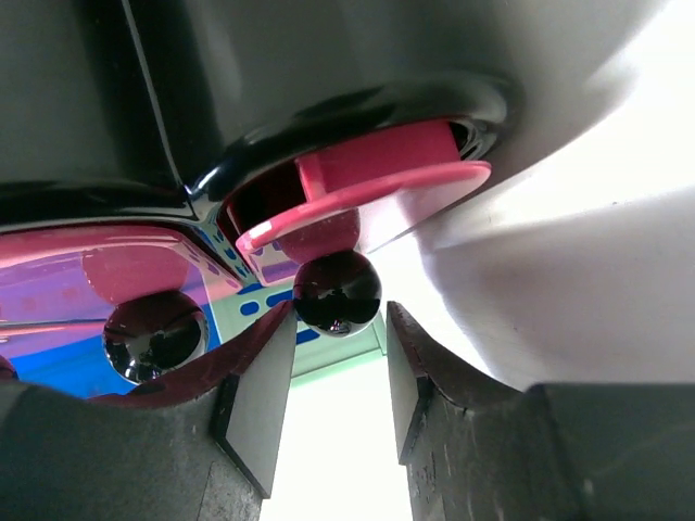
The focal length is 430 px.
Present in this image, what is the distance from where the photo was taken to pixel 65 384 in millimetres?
233

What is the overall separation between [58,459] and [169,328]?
9.4 cm

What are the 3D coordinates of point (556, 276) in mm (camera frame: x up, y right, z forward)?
(-4, 40, 85)

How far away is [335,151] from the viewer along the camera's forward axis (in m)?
0.063

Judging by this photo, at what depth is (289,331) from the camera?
0.434 ft

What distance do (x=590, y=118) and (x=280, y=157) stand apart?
1.89 inches

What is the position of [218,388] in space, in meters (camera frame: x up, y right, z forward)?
(-0.023, -0.024, 0.075)

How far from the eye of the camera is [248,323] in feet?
0.764

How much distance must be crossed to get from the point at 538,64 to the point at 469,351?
0.091 m

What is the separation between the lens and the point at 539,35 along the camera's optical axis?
0.227 feet

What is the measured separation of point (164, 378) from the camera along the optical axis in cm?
8.1

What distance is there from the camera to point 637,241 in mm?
64

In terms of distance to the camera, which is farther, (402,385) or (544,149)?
(402,385)

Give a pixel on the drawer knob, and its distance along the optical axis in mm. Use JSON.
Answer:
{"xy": [338, 293], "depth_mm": 135}

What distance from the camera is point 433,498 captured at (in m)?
0.072

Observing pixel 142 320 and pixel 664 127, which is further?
pixel 142 320

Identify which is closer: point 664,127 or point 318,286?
point 664,127
